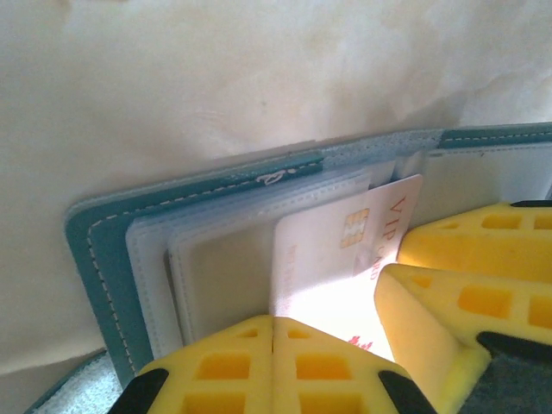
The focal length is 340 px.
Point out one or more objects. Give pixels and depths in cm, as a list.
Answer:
- white credit card (323,250): 9.2 cm
- desk (216,78): 6.5 cm
- open teal card holder (90,260): 6.5 cm

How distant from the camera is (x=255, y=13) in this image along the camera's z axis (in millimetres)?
63

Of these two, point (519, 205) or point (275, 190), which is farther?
point (519, 205)

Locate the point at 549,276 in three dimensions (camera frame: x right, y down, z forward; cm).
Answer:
(7.7, 1.8, 9.2)

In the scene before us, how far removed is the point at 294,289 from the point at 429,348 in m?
0.035

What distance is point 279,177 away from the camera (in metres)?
0.080

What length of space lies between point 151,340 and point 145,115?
51 millimetres

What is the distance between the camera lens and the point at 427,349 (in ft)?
0.257

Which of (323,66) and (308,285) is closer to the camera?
(323,66)

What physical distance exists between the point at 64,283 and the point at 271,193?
1.86 inches

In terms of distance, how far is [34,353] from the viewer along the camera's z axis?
0.240 feet

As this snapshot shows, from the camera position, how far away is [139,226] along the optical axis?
65mm

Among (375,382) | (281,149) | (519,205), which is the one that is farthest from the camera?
(519,205)

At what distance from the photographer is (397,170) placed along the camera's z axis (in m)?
0.097

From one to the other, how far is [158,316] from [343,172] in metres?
0.056

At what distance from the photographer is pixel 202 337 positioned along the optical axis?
3.25 inches

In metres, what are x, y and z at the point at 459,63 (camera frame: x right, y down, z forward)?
(0.055, -0.043, 0.098)

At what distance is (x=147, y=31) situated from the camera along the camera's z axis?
5.5 centimetres
